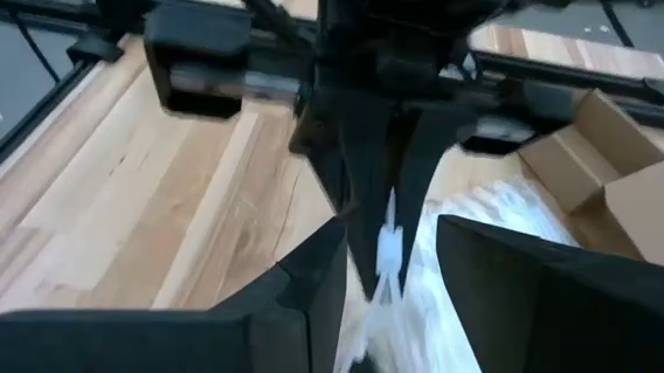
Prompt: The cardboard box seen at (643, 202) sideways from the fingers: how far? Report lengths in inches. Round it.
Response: 10 in to the right or so.

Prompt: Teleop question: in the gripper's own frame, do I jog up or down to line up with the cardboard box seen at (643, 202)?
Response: Move the gripper down.

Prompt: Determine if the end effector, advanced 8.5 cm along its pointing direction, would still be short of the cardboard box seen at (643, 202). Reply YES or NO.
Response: YES

